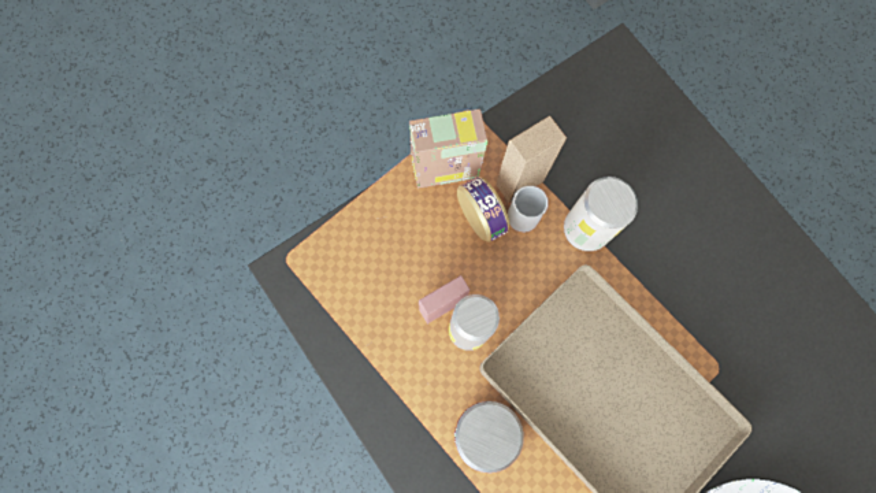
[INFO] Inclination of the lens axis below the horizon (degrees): 76
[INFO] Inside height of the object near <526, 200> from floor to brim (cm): 6
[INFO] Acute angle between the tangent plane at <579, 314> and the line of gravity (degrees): 90
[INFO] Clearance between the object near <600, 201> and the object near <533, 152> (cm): 6
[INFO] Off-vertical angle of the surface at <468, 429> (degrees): 89
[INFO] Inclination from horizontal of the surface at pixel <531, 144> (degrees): 0
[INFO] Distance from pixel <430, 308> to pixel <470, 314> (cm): 7
